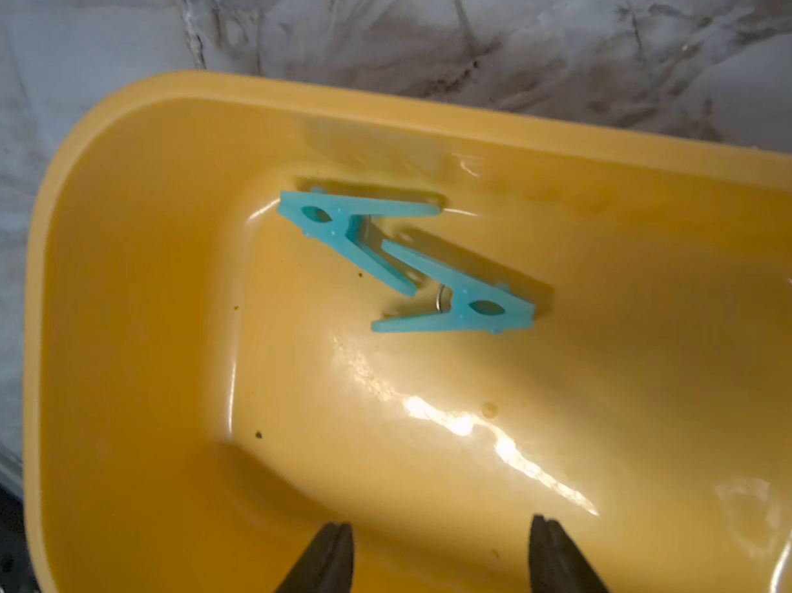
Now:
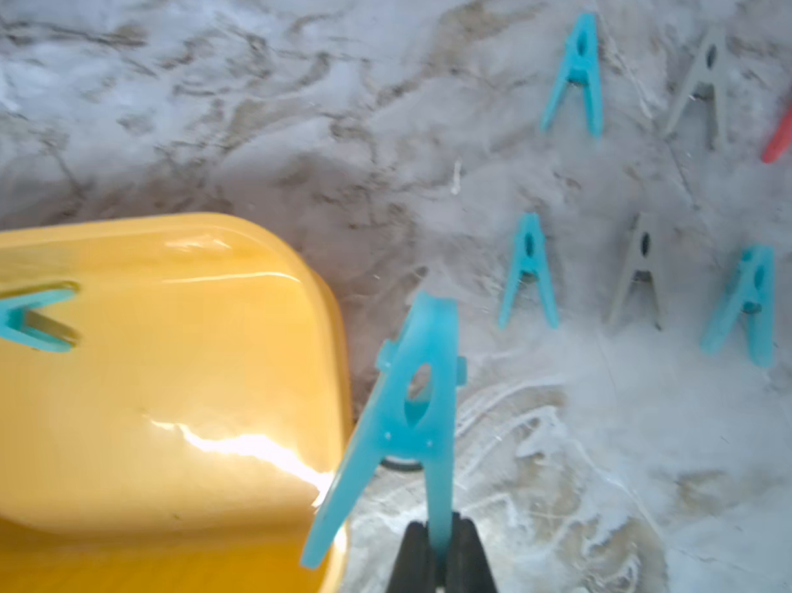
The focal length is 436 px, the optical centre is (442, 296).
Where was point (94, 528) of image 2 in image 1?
[383, 526]
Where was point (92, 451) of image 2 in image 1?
[404, 433]
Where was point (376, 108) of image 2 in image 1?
out of view
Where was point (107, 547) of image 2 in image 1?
[396, 556]
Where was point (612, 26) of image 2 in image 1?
out of view
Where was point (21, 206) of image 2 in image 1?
[380, 55]
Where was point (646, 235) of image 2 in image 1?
out of view
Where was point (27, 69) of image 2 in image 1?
out of view
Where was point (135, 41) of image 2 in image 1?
out of view
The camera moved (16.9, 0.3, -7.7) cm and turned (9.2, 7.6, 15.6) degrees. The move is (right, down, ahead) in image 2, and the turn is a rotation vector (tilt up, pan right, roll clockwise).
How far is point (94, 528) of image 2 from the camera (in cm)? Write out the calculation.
Same point in image 1: (383, 526)
Lens distortion: small, but non-square pixels can throw off triangulation
Estimated depth ≈ 23.3 cm
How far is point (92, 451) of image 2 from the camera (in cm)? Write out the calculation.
Same point in image 1: (404, 433)
Lens distortion: small, but non-square pixels can throw off triangulation
Estimated depth ≈ 23.2 cm
